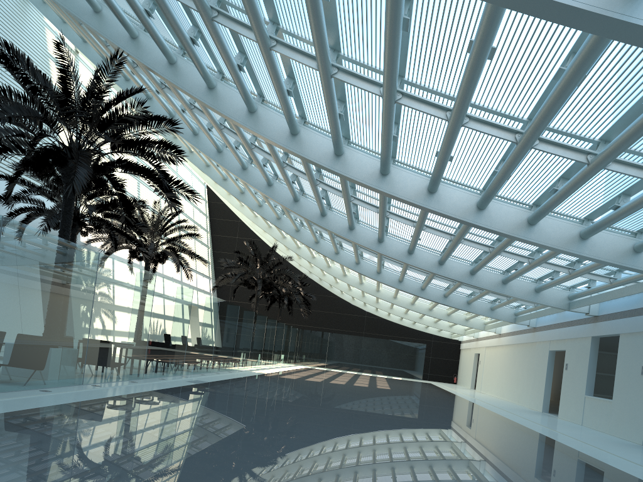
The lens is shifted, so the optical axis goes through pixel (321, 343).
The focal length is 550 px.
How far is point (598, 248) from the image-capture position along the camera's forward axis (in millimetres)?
9928

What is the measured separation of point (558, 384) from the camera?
31154mm

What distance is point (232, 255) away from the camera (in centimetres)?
4231

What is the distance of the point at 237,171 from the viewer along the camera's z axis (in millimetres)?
16878

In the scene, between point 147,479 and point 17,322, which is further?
point 17,322

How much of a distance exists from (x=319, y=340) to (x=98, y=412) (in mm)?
32344

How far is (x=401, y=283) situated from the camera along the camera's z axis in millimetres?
22335

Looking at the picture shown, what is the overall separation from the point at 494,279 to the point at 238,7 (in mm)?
10833

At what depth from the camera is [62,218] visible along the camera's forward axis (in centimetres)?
1149

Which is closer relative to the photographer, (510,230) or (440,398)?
(510,230)

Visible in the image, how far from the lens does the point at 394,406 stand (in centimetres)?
1525

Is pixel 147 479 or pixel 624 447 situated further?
pixel 624 447

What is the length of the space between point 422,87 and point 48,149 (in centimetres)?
758

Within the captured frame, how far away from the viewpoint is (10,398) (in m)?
8.10

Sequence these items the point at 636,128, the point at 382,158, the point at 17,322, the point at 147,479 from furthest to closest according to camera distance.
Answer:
the point at 382,158, the point at 17,322, the point at 636,128, the point at 147,479

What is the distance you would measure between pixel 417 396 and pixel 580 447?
10.4 m

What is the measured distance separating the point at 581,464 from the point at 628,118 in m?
5.13

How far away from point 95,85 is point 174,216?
12905 mm

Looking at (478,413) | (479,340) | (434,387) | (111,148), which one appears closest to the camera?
(111,148)

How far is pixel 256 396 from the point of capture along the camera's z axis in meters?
13.3

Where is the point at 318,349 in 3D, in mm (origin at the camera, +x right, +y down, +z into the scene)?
(-207, 472, 40153)

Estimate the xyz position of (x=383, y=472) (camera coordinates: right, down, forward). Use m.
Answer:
(0.70, 1.47, 6.23)

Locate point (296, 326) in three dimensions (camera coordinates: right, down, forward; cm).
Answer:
(-189, -128, 4166)
